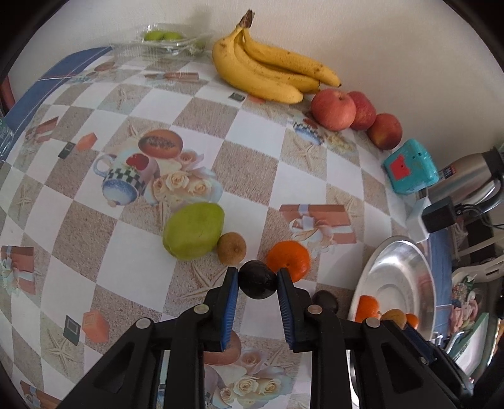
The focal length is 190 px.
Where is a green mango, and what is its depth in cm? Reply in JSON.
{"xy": [194, 231], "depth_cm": 12.9}
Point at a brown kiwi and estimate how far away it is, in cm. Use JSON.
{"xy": [232, 247], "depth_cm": 14.7}
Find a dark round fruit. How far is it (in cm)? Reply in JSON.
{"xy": [258, 279], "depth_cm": 11.5}
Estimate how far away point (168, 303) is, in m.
0.137
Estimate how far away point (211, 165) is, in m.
0.189
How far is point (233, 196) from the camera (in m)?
0.185
